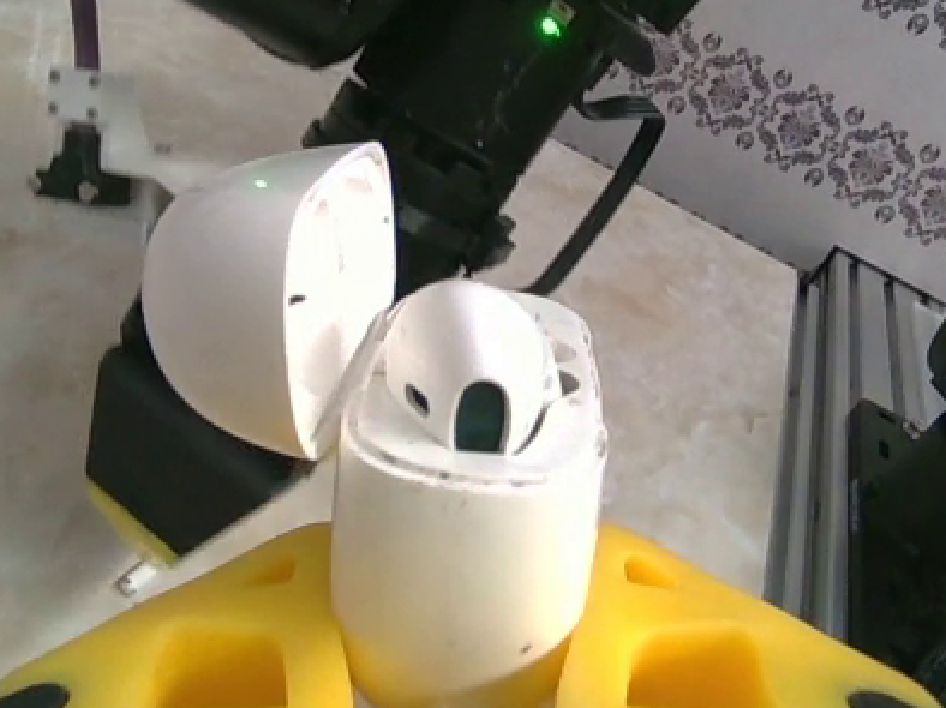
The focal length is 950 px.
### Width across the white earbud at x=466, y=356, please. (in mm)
It measures about 14 mm.

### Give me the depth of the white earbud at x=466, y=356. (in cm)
That's 6.8 cm.

